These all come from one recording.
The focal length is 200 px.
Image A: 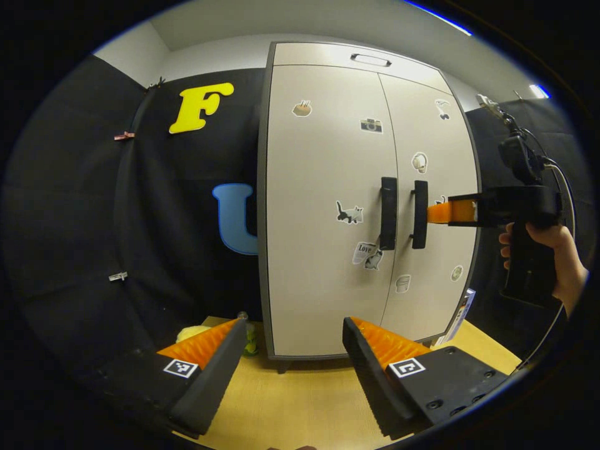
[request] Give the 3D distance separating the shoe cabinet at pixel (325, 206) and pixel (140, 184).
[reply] Roughly 817 millimeters in a straight line.
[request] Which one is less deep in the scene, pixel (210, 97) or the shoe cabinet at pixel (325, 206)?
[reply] The shoe cabinet at pixel (325, 206) is closer.
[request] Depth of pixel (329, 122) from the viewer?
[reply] The depth is 343 millimeters.
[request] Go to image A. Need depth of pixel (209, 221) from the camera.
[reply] The depth is 740 millimeters.
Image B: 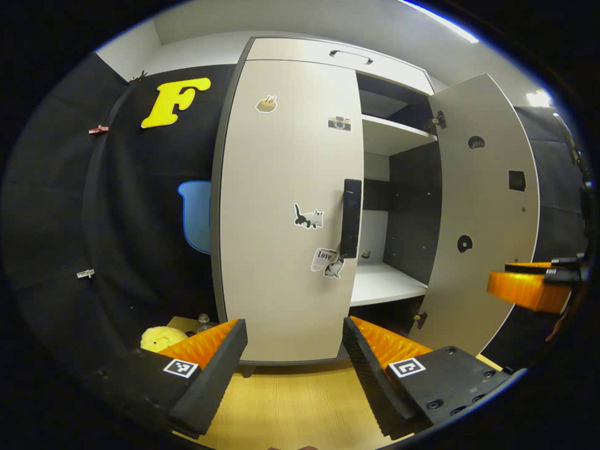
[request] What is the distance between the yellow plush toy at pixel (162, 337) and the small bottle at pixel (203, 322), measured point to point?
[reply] About 175 millimeters, straight-line.
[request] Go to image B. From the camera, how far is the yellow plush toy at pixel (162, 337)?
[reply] Roughly 414 millimeters.
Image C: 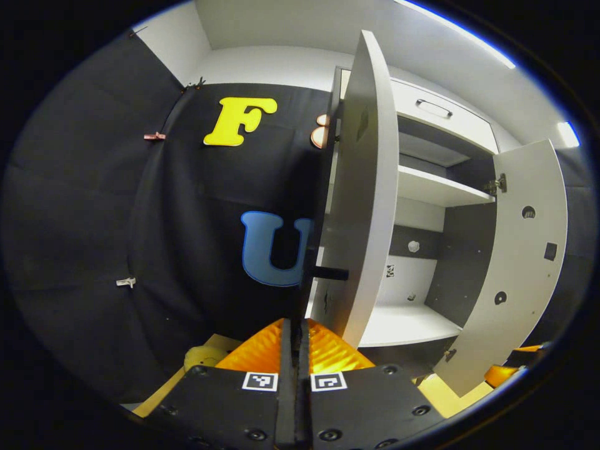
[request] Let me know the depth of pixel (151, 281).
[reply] About 668 millimeters from the camera.
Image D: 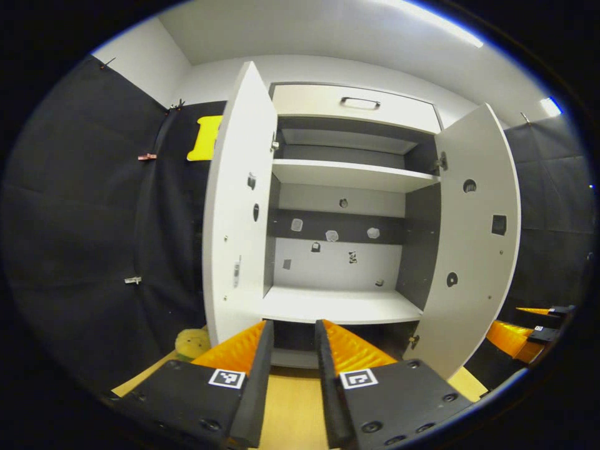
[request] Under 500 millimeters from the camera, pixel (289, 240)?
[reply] no
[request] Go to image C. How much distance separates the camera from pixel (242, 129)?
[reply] Estimated at 742 millimeters.
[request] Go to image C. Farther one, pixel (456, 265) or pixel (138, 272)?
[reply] The farther one is pixel (138, 272).
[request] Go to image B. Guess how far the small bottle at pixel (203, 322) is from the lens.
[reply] About 460 millimeters.
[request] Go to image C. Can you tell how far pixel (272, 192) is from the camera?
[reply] Depth: 746 millimeters.
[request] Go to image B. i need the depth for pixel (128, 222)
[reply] 604 millimeters or so.
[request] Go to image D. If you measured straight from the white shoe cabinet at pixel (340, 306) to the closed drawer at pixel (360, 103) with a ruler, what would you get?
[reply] 708 millimeters
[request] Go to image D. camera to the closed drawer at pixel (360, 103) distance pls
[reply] Estimated at 456 millimeters.
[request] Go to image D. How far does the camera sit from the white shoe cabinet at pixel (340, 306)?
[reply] Maybe 590 millimeters.
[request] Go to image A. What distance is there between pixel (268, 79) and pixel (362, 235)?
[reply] I get 437 millimeters.
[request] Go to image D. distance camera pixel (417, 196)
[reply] That's 612 millimeters.
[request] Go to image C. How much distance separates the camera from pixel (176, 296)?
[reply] Roughly 718 millimeters.
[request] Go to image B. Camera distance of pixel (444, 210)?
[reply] 392 millimeters from the camera.
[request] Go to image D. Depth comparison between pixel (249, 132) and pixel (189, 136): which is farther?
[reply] Pixel (189, 136), it's more distant.
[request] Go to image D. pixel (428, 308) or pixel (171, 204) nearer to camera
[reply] Pixel (428, 308) is in front.
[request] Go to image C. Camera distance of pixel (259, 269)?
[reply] Roughly 745 millimeters.
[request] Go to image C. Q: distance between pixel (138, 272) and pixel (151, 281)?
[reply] Approximately 77 millimeters.
